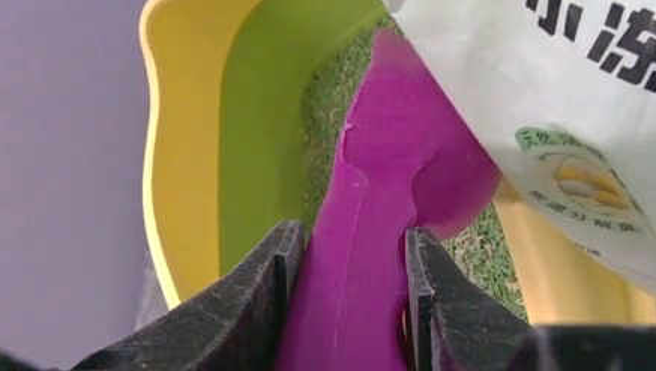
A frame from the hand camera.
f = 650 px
I'd like the distance from the camera to the spot at pixel (233, 117). Report lengths in mm.

Estimated at 467mm.

What's the spatial distance between the spot at pixel (150, 307) and the spot at pixel (30, 71), in mm?

Just about 251mm.

depth from camera for the spot at pixel (30, 71)
Report lengths in mm.

It's roughly 630mm from the lens.

Is the spot at pixel (206, 259) at a shallower depth than the spot at pixel (437, 193)?

no

camera to the spot at pixel (150, 307) distance pls
Report lengths in mm.

Around 656mm.

